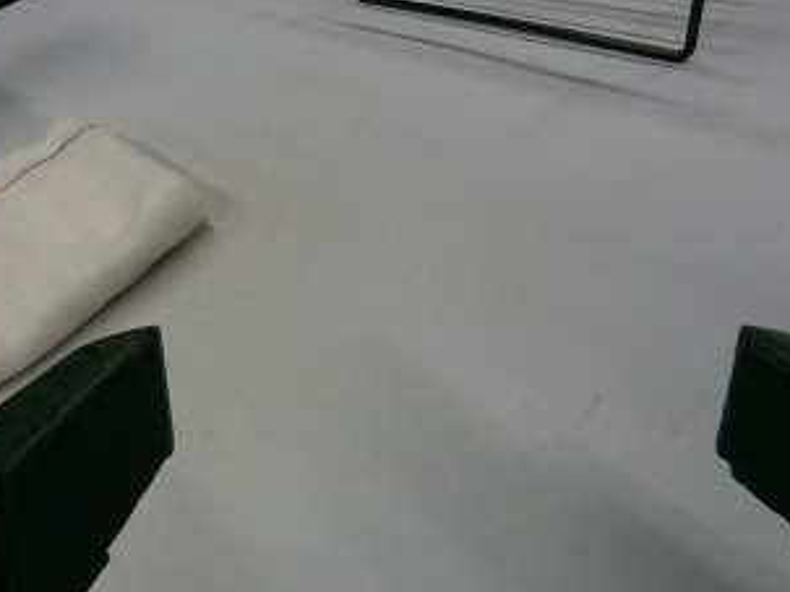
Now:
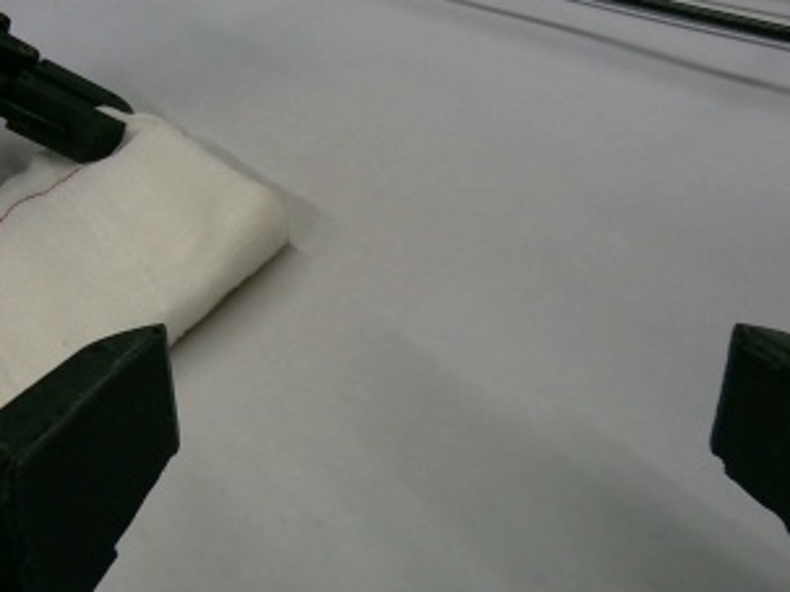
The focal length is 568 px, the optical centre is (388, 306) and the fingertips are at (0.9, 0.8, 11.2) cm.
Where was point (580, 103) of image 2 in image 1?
[450, 104]
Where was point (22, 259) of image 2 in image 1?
out of view
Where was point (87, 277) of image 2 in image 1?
[30, 254]
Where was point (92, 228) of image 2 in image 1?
[38, 216]
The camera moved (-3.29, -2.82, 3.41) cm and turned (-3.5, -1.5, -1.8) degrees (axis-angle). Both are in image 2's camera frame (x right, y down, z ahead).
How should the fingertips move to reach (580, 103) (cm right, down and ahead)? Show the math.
Same point in image 1: (450, 104)
Lens distortion: small
Corrected for the turn = (450, 104) rotated by (3.5, 1.5, 1.8) degrees = (474, 66)
Disparity in x = 474 - 580 = -106 px
Pixels from centre = 474 - 388 = 86 px
Depth = (focal length * move right - pixels from centre * move ahead) / disparity = (568 * (-3.29) - 86 * 3.41) / (-106) = (-1868.72 - 293.26) / (-106) = -2161.98 / (-106) = 20.4 cm
Right of the camera = (x - centre x) * depth / focal length = (580 - 388) * 20.4 / 568 = 6.9 cm
Down from the camera = (y - centre y) * depth / focal length = (103 - 306) * 20.4 / 568 = -7.3 cm
Offset = (right, down, depth) - fingertips = (6.9, -7.3, 20.4) - (0.9, 0.8, 11.2) = (6.0, -8.1, 9.2) cm
If I closed now, would that point be between the fingertips? no
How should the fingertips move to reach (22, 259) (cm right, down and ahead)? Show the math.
Same point in image 1: out of view, so can't triangulate
Estimated depth ~ 19.9 cm
Right of the camera ~ -13.0 cm
Down from the camera ~ -1.7 cm
Offset = (right, down, depth) - fingertips = (-13.0, -1.7, 19.9) - (0.9, 0.8, 11.2) = (-13.9, -2.5, 8.7) cm
If I closed now, would that point be between the fingertips? no
